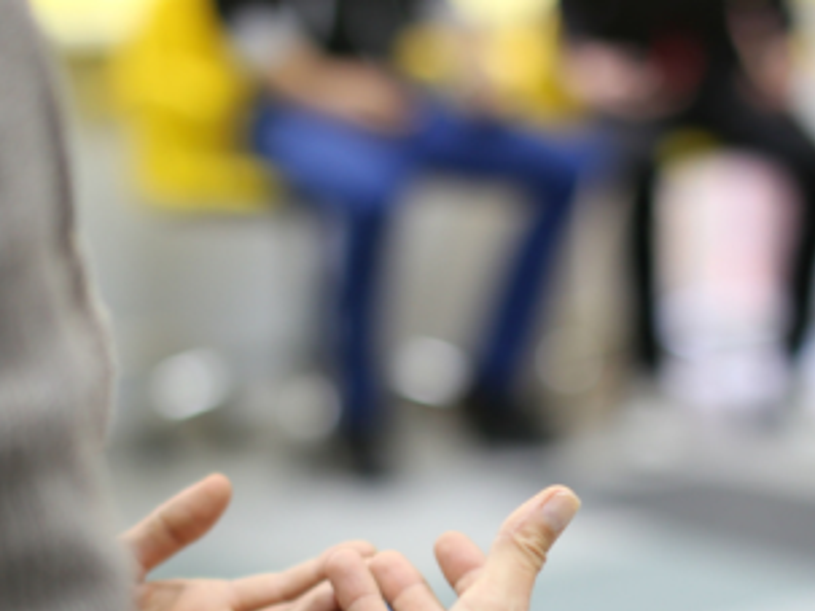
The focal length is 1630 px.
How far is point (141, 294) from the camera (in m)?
3.31
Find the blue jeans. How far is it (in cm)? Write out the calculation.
Position in the image: (375, 197)
Opposite edges: (254, 135), (547, 281)
Size in the image = √((547 − 254)² + (281 − 135)²) = 327 px
Real size ≈ 53.5 cm
Distance = focal length × real size / size in the image = 1630 × 53.5 / 327 = 266.7 cm
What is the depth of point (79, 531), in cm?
128.4
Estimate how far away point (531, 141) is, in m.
2.85
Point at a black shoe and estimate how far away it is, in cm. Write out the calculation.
Position in the image: (504, 421)
Opposite edges: (463, 405), (550, 440)
Size in the image = √((550 − 463)² + (440 − 405)²) = 94 px
Real size ≈ 16.5 cm
Distance = focal length × real size / size in the image = 1630 × 16.5 / 94 = 286.1 cm
